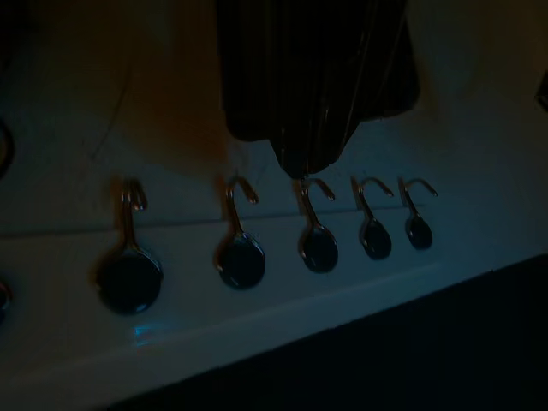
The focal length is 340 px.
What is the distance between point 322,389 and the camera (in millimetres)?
144

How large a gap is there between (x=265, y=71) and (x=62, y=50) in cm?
8.9

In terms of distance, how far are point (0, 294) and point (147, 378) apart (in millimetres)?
49

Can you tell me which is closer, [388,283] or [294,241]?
[294,241]

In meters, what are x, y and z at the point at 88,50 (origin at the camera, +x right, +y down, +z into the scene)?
(-0.067, -0.058, 0.121)

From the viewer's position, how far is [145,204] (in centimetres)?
11.7

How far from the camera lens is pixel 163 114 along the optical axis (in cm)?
13.0

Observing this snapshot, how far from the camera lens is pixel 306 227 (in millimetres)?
153

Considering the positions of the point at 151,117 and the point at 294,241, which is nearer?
the point at 151,117

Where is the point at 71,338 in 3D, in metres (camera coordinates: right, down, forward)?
(-0.059, 0.037, 0.098)

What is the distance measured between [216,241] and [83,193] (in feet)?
0.155

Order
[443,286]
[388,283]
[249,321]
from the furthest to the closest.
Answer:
[443,286] > [388,283] > [249,321]

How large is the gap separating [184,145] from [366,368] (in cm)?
13.0

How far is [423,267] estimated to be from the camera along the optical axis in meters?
0.194

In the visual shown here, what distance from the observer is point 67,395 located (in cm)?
9.6

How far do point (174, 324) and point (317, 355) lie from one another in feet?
0.216

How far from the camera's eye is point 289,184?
0.507 ft

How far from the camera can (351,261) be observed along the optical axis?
16.3 centimetres

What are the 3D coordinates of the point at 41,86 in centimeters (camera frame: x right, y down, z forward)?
(-7.6, -4.1, 10.9)

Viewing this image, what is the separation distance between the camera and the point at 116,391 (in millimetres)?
103

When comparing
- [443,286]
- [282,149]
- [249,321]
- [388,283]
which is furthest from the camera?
[443,286]

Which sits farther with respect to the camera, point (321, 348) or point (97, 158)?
point (321, 348)

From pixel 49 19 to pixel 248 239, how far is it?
0.104 meters
